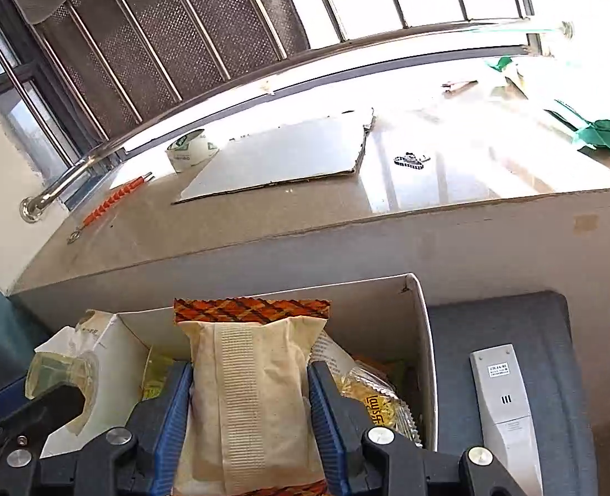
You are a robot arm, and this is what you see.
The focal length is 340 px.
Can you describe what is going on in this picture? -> A gripper with two dark jaws is positioned around a tan packet above an open white box that holds other packets. Behind it is a window ledge with a flat white board, an orange-red item and a few small things, below a window with metal bars. A pale handheld device lies on a dark surface to the right of the box.
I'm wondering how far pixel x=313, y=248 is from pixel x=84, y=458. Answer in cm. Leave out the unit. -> 27.8
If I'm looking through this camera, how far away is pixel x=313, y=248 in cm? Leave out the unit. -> 32.2
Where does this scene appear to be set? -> Indoors, by a barred window
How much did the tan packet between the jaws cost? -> Can't tell from the photo
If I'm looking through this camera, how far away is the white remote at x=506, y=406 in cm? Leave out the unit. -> 22.2
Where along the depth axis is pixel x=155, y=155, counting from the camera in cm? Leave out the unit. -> 77.9
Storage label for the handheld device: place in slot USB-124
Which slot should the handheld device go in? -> USB-124
